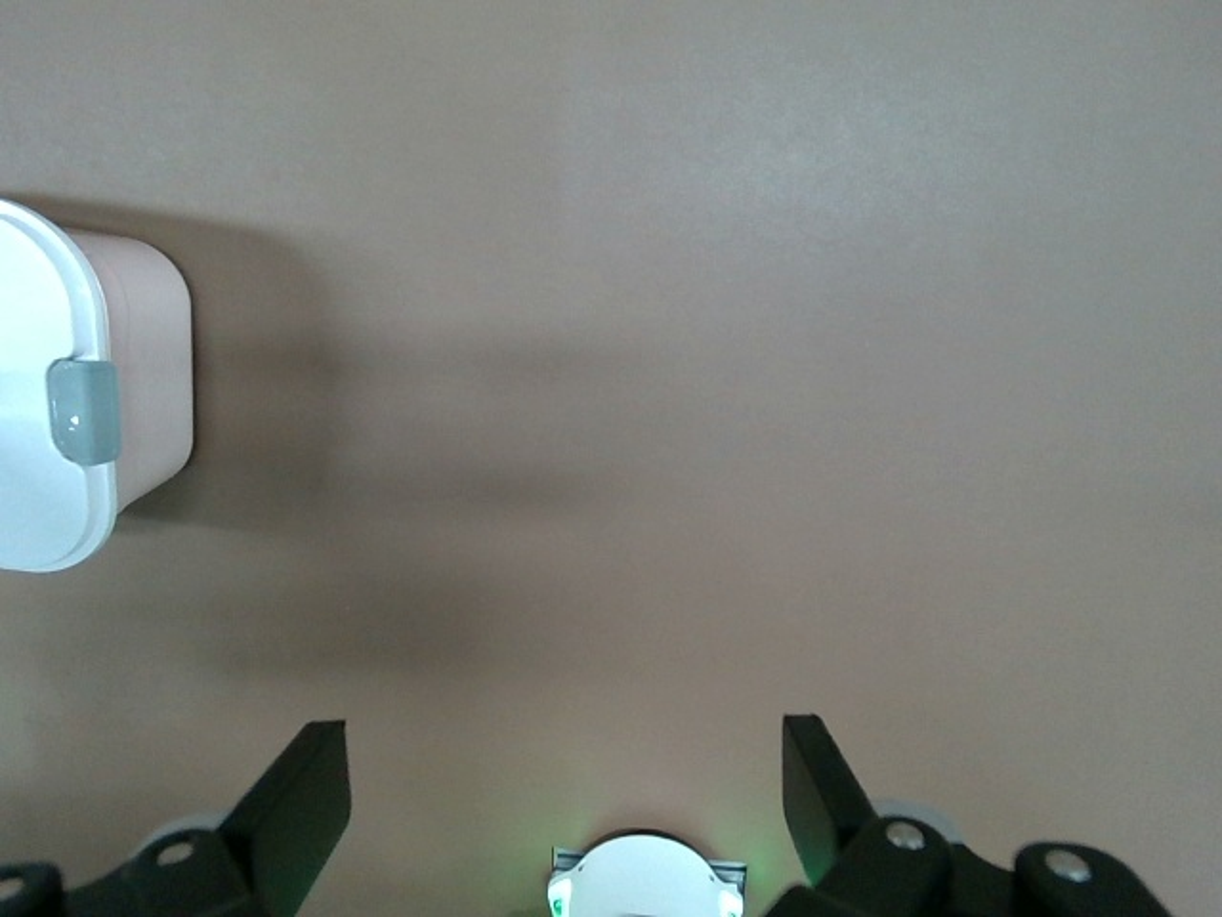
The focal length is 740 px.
Report the longest visible dimension of the grey clip located at [81, 415]. (Unit: cm) Roughly is fine. Number only. Answer: 6
Straight-line distance, the pale pink tub located at [138, 363] to the grey clip located at [81, 415]? (Unit: cm) Roughly is fine. Number only. Answer: 7
